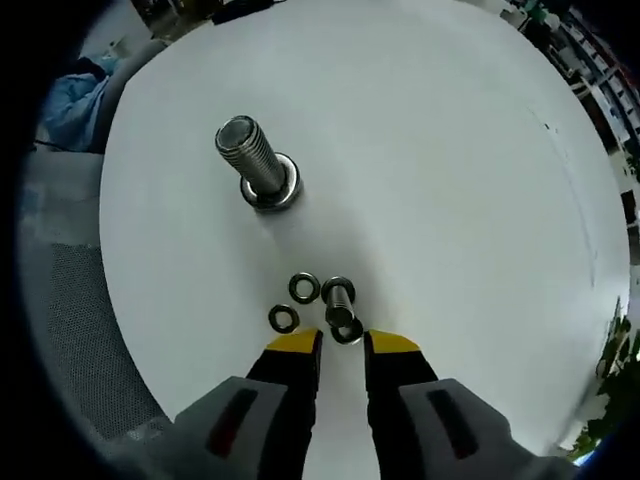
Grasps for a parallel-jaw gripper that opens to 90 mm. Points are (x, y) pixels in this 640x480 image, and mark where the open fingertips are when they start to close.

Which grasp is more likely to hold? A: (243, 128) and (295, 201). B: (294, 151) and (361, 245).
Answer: A

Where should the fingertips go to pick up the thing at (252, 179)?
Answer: [[227, 194], [292, 142]]

